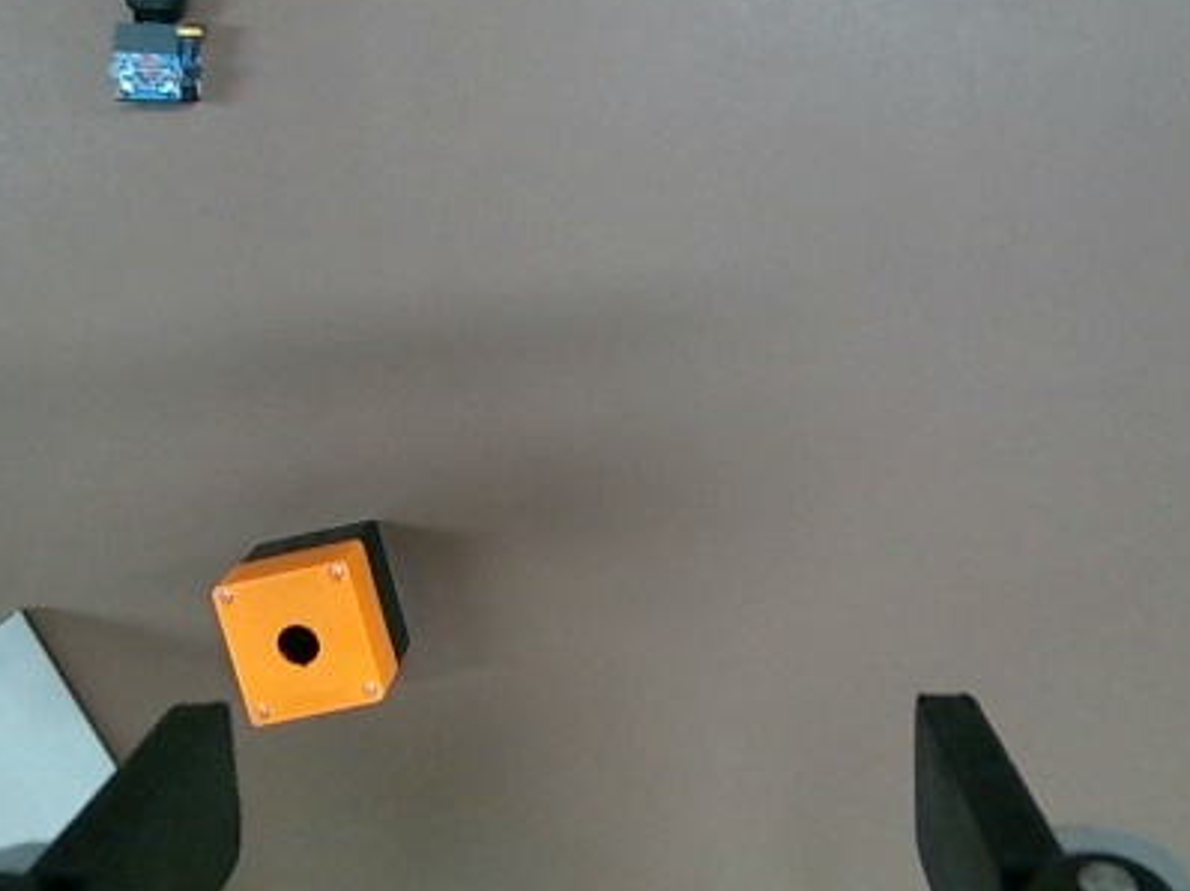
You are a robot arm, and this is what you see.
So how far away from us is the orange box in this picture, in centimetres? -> 58.4 centimetres
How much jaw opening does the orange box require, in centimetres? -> 8.9 centimetres
